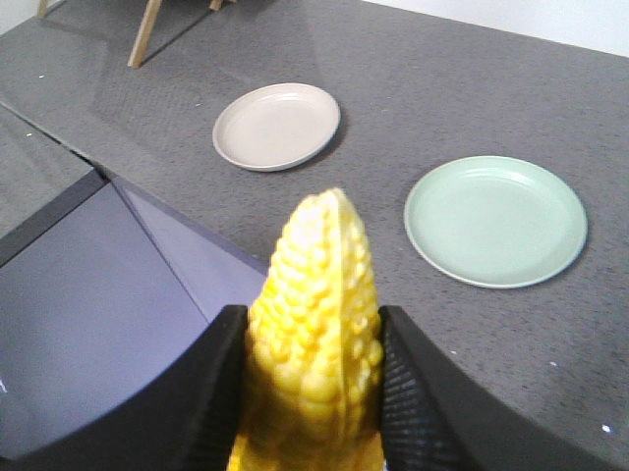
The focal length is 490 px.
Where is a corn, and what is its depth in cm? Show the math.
Location: (311, 388)
Edges: (248, 329), (378, 329)
Size in pixels = 378 - 248 = 130 px
True size: about 2.9 cm
Depth = focal length * true size / size in pixels = 490 * 2.9 / 130 = 10.9 cm
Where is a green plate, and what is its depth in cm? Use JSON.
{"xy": [494, 221], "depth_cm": 59.4}
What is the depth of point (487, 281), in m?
0.54
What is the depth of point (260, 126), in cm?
79.6
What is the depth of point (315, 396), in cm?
10.0
